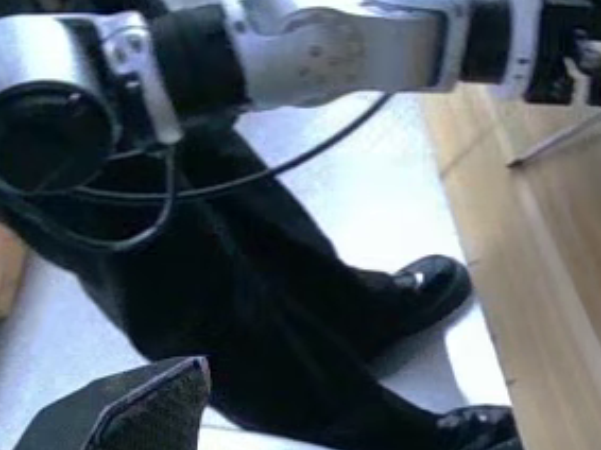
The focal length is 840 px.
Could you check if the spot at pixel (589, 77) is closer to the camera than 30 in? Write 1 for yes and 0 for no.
1
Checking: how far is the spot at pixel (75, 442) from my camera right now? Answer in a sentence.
The spot at pixel (75, 442) has a depth from the camera of 3.0 in.
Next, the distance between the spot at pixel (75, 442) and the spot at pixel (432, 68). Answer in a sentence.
The direct distance between the spot at pixel (75, 442) and the spot at pixel (432, 68) works out to 16.5 in.
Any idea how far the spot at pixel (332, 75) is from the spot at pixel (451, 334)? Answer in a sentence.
Going straight from the spot at pixel (332, 75) to the spot at pixel (451, 334) covers 41.2 in.
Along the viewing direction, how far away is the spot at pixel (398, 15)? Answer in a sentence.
The depth of the spot at pixel (398, 15) is 17.6 in.
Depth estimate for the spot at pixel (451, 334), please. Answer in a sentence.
The estimated depth of the spot at pixel (451, 334) from the camera is 56.6 in.
